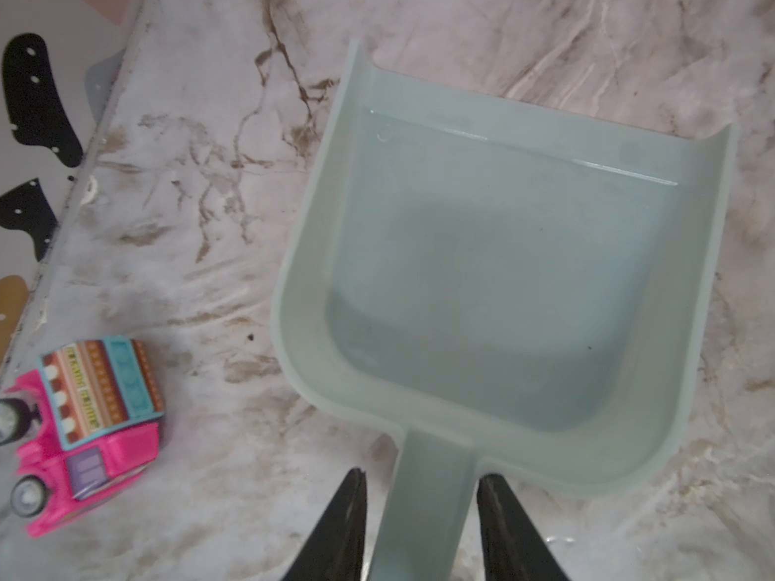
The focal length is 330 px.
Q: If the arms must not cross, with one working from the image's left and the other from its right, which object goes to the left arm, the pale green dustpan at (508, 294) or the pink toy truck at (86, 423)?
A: the pink toy truck
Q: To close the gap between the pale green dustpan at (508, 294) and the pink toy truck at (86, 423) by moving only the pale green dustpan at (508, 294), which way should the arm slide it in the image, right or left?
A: left
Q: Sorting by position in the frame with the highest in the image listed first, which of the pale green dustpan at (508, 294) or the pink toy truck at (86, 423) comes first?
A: the pale green dustpan
